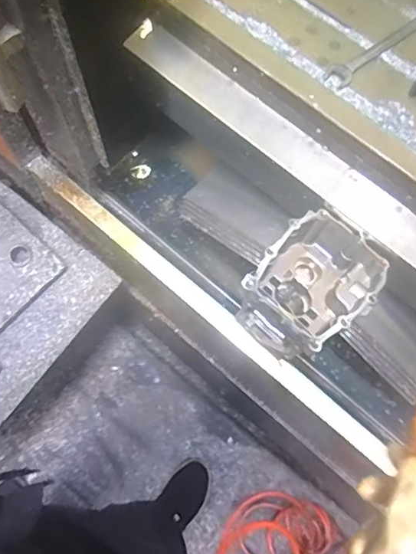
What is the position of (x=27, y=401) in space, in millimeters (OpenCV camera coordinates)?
(-486, 337, 1388)

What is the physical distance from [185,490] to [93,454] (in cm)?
26.2

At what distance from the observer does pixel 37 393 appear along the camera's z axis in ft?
4.594

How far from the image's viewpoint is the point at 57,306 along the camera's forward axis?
3.466 ft

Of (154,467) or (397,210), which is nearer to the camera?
(397,210)

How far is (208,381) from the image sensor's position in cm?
141.7

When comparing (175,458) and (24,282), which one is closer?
(24,282)

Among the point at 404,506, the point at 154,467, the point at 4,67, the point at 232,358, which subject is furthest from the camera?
the point at 154,467

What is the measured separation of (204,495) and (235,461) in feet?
0.375

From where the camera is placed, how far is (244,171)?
105.1cm

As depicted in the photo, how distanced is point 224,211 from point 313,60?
354 millimetres

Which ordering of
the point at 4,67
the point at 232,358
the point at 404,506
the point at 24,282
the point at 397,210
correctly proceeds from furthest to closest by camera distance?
the point at 232,358 > the point at 24,282 > the point at 397,210 > the point at 4,67 > the point at 404,506

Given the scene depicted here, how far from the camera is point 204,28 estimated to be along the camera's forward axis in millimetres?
865

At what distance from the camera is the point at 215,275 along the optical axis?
1220 mm

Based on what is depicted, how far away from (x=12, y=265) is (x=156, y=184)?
407 millimetres

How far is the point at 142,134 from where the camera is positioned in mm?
1334

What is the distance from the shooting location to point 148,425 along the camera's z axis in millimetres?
1384

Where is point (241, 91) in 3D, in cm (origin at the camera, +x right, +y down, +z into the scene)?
(6.3, -34.6, 95.2)

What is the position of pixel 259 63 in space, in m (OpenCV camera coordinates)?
(0.088, -0.366, 0.873)

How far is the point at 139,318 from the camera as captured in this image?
1433mm

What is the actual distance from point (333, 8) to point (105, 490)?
1.217 metres

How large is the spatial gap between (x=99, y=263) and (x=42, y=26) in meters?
0.510
